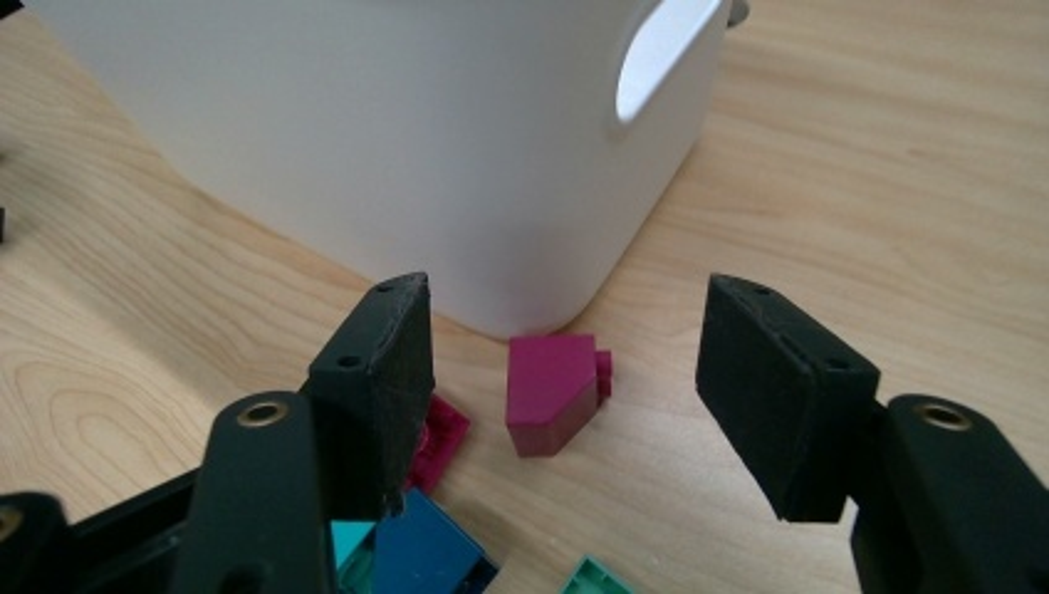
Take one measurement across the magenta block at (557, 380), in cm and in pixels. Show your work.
True span: about 4.0 cm
Opposite edges: (557, 335), (557, 451)
Span in the image = 451 - 335 = 116 px
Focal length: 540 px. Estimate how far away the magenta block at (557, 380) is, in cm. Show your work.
Distance = focal length * true span / span in the image = 540 * 4.0 / 116 = 18.6 cm
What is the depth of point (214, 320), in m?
0.24
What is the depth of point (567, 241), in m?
0.16
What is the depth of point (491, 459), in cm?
19.2
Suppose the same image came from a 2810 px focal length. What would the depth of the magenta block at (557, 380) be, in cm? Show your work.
Distance = focal length * true span / span in the image = 2810 * 4.0 / 116 = 96.9 cm
